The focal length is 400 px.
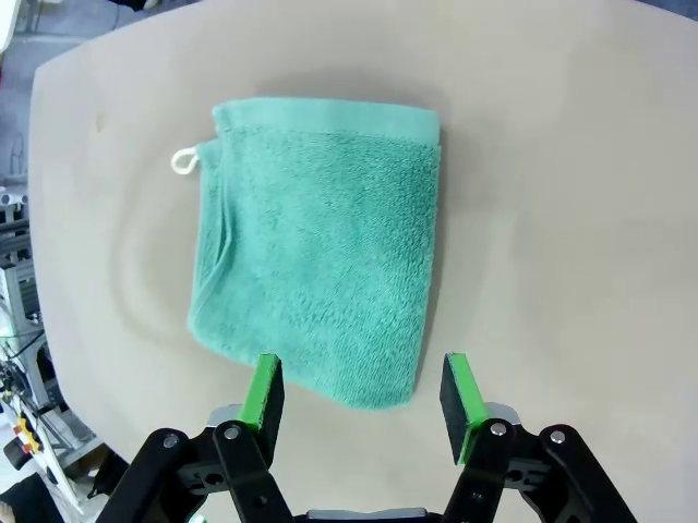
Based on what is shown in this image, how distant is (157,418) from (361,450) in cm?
27.5

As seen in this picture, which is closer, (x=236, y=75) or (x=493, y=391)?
(x=493, y=391)

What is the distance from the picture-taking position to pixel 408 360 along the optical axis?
227mm

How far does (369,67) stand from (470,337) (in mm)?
172

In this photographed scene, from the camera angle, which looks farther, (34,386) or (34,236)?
(34,386)

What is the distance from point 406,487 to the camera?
0.904 ft

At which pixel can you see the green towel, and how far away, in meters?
(317,278), 0.230 meters

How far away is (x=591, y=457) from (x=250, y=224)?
0.223 meters

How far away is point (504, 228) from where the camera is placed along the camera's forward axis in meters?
0.204

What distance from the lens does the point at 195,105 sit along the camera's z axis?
0.276m

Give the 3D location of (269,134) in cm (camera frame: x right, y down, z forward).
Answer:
(-4.6, -7.7, 21.3)

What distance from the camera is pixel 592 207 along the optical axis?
18.0cm

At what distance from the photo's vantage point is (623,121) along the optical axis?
16.2 centimetres

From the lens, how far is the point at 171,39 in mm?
273

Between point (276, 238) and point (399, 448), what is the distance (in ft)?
0.570

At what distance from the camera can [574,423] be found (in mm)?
209

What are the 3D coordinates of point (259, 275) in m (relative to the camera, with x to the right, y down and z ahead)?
(-0.060, 0.004, 0.254)
